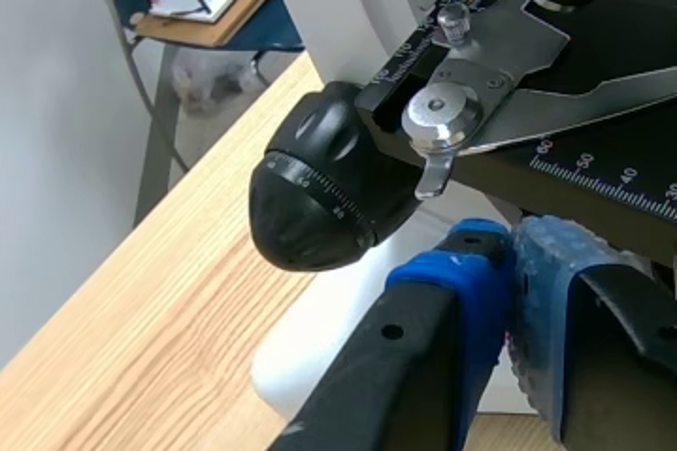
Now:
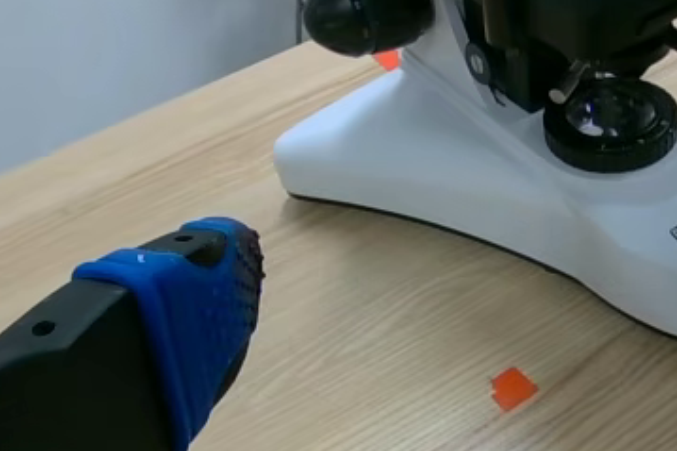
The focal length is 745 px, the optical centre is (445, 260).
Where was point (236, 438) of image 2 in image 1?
out of view
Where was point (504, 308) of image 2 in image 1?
out of view
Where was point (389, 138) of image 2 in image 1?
hidden
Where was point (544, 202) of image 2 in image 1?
out of view
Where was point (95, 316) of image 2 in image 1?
on the gripper
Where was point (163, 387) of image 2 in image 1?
on the gripper
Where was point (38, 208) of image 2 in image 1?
out of view
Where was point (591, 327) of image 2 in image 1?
out of view
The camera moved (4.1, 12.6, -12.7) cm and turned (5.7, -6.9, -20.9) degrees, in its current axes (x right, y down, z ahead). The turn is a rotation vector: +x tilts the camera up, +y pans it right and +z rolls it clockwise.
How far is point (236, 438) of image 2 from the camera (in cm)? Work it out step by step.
Same point in image 1: out of view, so can't triangulate
Depth by eye ≈ 35.8 cm
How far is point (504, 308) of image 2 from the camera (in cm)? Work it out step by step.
Same point in image 1: out of view, so can't triangulate
Depth by eye ≈ 39.1 cm
